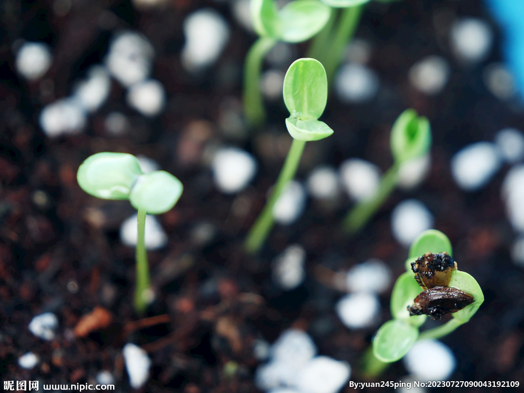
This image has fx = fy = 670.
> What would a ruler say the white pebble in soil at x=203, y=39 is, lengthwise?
1.5 cm
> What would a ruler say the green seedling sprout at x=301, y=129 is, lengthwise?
3.4 cm
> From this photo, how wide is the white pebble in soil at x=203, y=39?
1.0 cm
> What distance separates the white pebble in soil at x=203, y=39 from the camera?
15.9 cm
